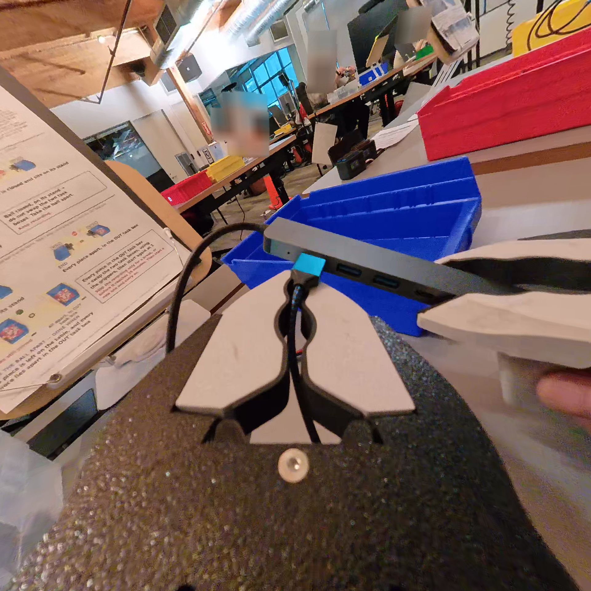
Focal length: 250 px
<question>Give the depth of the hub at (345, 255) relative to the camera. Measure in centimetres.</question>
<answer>Approximately 12.3 centimetres</answer>
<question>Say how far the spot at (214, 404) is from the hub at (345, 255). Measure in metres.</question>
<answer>Approximately 0.089 metres</answer>
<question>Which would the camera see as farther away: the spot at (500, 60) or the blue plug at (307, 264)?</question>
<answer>The spot at (500, 60)</answer>
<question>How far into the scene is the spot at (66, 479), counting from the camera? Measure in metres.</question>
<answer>Approximately 0.313 metres</answer>
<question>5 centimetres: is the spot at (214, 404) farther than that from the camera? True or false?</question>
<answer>True</answer>
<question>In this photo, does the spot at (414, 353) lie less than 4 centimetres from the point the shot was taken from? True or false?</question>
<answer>False</answer>
